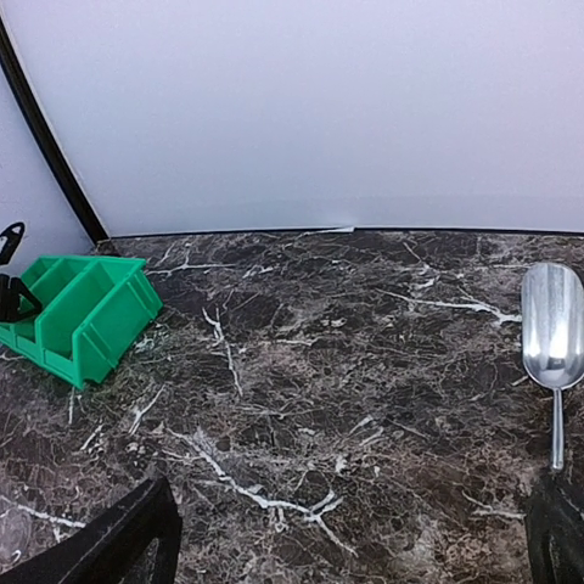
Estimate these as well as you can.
From the hand's current position, the metal scoop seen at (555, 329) is to the right.
The fingertips would draw level with the metal scoop after a forward move of 20.3 cm.
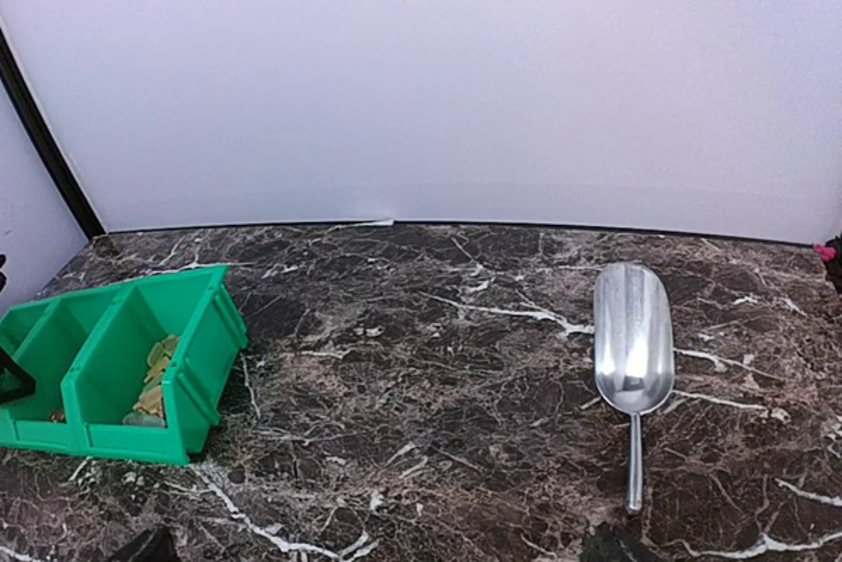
From the hand's current position, the metal scoop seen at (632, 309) is to the right.
The fingertips would draw level with the metal scoop after a forward move of 21.3 cm.
